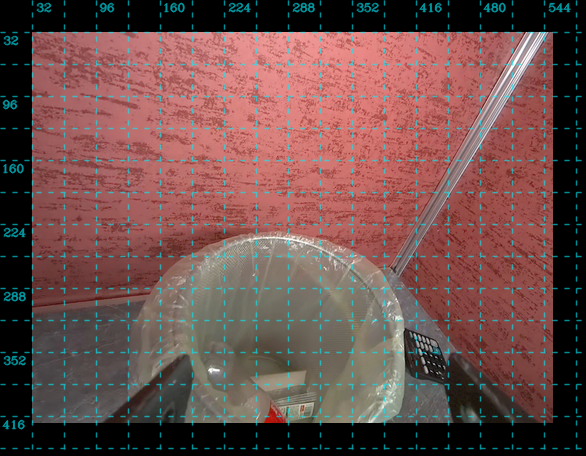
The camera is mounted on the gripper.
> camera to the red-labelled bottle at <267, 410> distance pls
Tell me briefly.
Roughly 13.7 inches from the viewpoint.
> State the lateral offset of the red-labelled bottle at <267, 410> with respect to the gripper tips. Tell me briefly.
Roughly 2.6 inches left.
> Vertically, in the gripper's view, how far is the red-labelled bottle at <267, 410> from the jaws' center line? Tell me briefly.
The red-labelled bottle at <267, 410> is 11.1 inches down.
